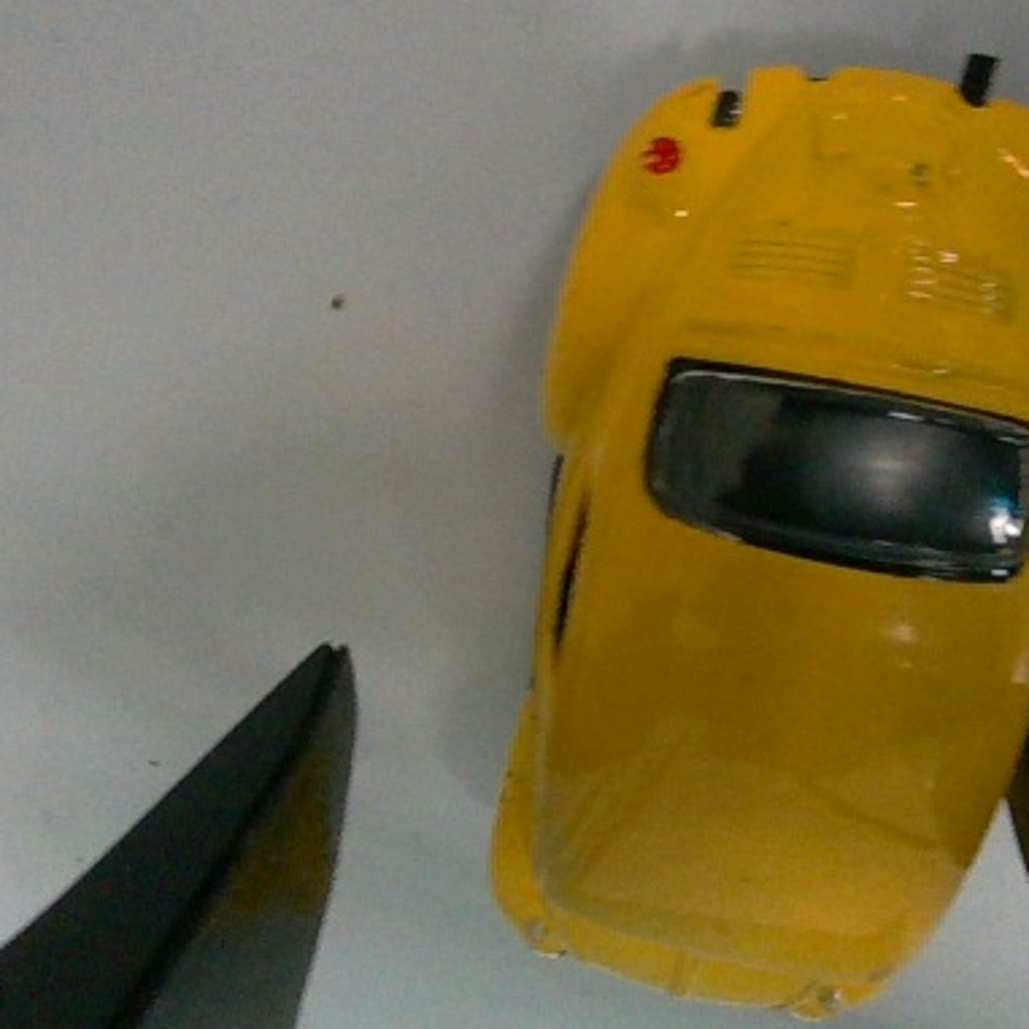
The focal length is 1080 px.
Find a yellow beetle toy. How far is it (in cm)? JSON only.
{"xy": [827, 576], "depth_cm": 7.3}
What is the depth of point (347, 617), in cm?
13.1
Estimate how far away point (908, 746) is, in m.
0.077
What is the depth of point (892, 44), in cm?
8.9
